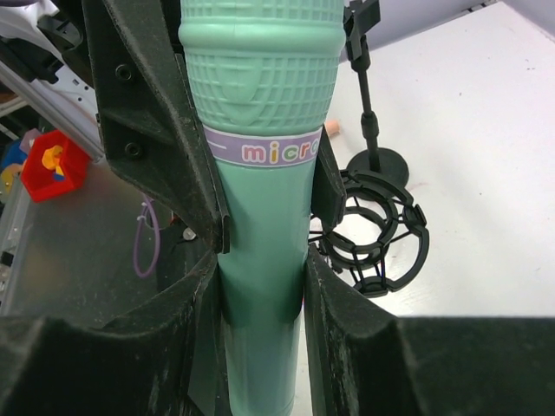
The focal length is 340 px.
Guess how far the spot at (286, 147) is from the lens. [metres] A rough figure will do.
~0.10 metres
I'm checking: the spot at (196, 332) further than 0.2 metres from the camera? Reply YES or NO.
NO
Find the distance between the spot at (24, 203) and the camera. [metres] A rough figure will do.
~0.90 metres
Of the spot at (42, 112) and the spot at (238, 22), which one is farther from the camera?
the spot at (42, 112)
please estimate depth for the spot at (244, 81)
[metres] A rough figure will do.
~0.08 metres
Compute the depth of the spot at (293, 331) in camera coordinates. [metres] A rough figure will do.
~0.14 metres
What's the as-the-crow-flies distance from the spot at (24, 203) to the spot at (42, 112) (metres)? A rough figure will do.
~0.29 metres
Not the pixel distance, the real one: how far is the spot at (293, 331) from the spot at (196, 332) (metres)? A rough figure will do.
~0.06 metres
